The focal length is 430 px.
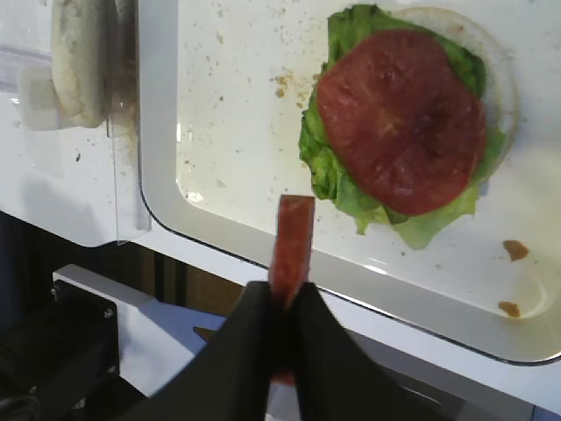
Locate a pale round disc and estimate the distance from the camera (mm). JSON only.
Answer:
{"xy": [507, 88], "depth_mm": 182}

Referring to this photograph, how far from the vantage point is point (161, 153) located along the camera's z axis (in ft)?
0.920

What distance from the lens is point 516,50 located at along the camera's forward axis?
18.6 cm

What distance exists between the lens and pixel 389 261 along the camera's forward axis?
244 millimetres

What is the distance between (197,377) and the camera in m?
0.073

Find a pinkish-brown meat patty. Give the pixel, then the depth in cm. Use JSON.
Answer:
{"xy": [294, 238], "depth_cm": 10.6}

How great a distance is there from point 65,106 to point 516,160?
226 mm

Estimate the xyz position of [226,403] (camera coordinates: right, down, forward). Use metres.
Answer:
(-0.009, 0.031, 0.065)

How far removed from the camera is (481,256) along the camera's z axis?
21.9 cm

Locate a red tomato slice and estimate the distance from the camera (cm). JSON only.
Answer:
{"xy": [401, 123], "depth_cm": 18.8}

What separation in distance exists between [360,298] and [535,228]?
92mm

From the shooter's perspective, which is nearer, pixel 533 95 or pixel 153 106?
pixel 533 95

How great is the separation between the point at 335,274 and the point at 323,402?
184 millimetres

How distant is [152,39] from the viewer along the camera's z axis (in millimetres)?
249

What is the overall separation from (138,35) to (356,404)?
0.235 metres

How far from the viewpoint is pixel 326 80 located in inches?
7.82

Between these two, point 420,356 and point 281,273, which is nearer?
point 281,273

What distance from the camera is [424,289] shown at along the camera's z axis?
0.238 metres

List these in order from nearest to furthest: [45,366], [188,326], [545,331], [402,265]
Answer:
[545,331], [402,265], [45,366], [188,326]

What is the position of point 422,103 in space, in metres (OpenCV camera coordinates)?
(0.059, -0.040, 0.184)
